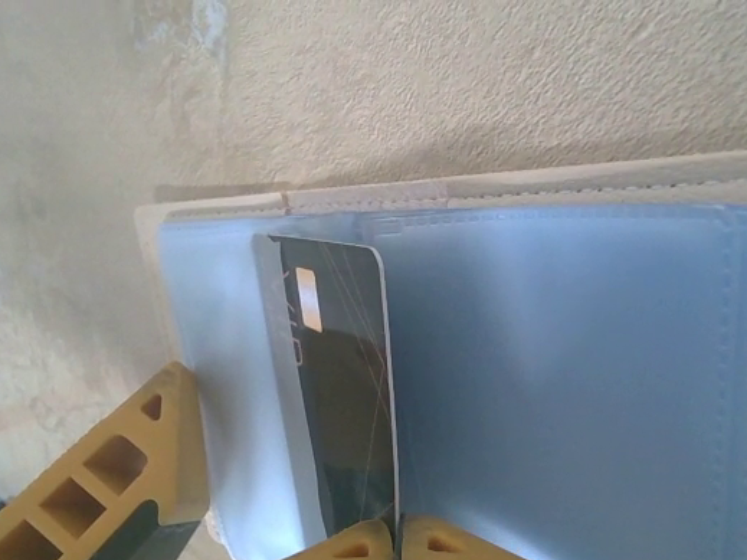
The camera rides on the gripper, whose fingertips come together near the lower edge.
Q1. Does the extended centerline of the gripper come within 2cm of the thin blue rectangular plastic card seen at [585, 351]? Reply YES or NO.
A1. NO.

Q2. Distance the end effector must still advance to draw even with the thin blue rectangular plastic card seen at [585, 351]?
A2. Approx. 5mm.

